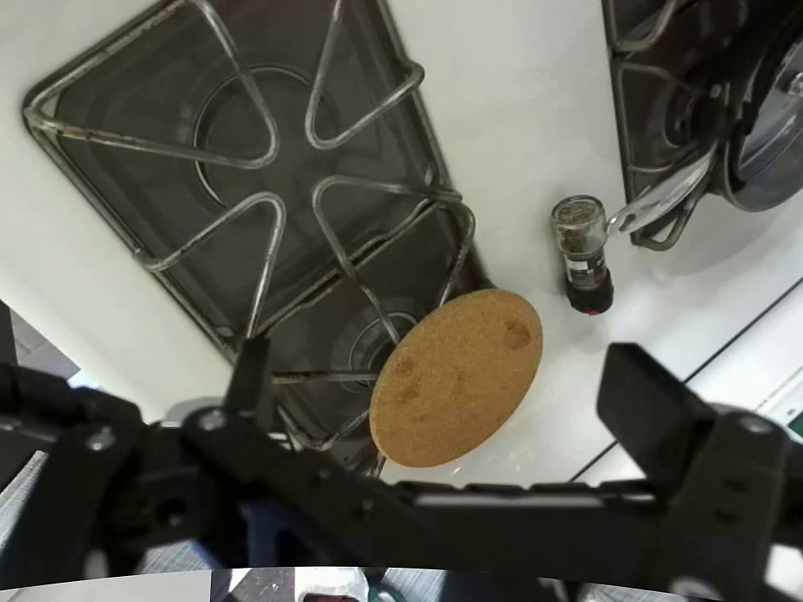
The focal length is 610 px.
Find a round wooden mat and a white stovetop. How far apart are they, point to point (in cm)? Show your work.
Round wooden mat: pixel (455, 381), depth ≈ 52.3 cm
White stovetop: pixel (535, 100), depth ≈ 48.3 cm
Offset in the image plane ≈ 23.3 cm
Depth offset = 52.3 - 48.3 = 4.0 cm
Distance = sqrt(offset in the image plane^2 + depth offset^2) = sqrt(23.3^2 + 4.0^2) = 23.6 cm
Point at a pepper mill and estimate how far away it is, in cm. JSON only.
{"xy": [583, 251], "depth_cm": 54.1}
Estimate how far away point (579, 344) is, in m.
0.658
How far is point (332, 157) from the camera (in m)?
0.433
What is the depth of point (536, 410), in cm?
64.6
